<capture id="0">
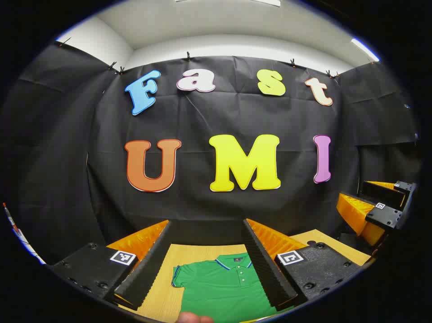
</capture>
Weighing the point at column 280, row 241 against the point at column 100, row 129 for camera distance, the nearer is the point at column 280, row 241.
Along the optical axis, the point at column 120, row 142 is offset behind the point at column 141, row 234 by 54.6 centimetres.
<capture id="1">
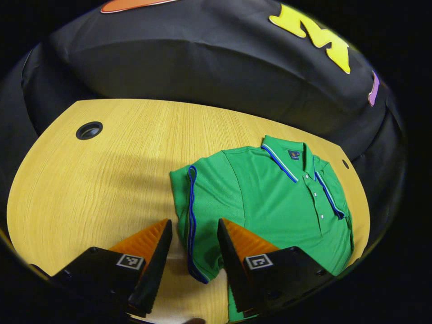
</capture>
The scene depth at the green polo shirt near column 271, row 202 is 18.2 centimetres.
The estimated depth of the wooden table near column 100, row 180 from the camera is 12.5 centimetres.
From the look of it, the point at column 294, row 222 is 17.2 centimetres from the camera.
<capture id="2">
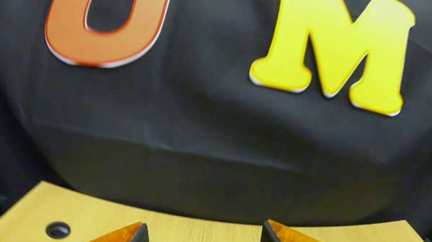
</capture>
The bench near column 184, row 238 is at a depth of 38.3 centimetres.
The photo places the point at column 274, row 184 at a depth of 42.6 centimetres.
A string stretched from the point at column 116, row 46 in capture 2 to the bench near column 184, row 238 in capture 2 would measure 42.4 centimetres.
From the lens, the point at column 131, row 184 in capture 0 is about 62.1 centimetres away.
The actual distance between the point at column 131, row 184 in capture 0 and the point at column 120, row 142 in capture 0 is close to 26.9 centimetres.
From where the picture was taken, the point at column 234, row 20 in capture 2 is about 35.8 centimetres away.
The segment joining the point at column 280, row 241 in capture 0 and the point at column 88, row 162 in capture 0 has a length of 87.0 centimetres.
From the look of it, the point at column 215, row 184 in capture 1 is 17.3 centimetres from the camera.
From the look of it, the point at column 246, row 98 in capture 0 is 70.2 centimetres from the camera.
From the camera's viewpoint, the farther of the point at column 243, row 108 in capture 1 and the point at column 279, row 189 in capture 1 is the point at column 243, row 108 in capture 1.
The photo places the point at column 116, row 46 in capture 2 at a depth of 37.0 centimetres.
